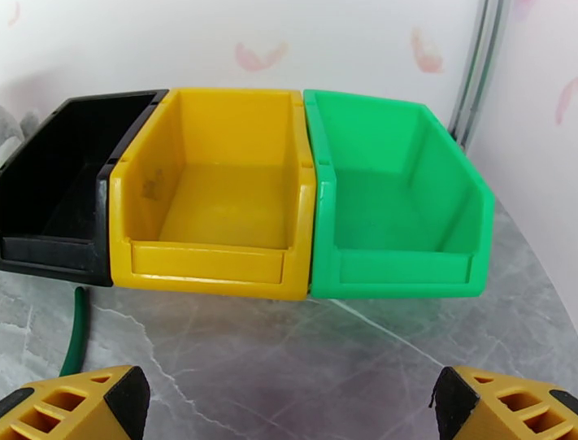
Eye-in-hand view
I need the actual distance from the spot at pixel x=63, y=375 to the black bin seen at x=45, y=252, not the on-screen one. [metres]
0.083 metres
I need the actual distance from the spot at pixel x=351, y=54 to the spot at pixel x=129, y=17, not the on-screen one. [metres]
0.289 metres
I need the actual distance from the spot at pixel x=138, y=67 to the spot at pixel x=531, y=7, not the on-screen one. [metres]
0.513 metres
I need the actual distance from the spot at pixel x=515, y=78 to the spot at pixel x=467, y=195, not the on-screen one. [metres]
0.267 metres
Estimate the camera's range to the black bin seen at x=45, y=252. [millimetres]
186 millimetres
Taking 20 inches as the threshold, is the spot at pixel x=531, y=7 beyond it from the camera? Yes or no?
No
